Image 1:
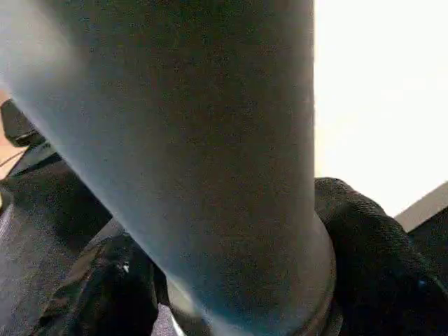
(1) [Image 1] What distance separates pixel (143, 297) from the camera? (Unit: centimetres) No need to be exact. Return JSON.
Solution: {"value_cm": 7}
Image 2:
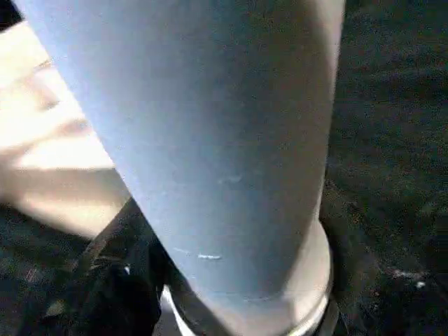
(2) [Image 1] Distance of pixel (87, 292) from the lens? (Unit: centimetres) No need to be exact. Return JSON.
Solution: {"value_cm": 6}
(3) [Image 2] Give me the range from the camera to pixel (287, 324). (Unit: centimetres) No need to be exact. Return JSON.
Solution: {"value_cm": 8}
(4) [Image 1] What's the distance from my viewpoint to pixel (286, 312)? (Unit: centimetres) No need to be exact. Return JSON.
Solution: {"value_cm": 7}
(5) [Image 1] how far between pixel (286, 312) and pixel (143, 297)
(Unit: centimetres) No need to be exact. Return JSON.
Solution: {"value_cm": 4}
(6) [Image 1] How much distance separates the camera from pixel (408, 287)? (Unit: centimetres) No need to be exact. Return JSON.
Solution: {"value_cm": 6}
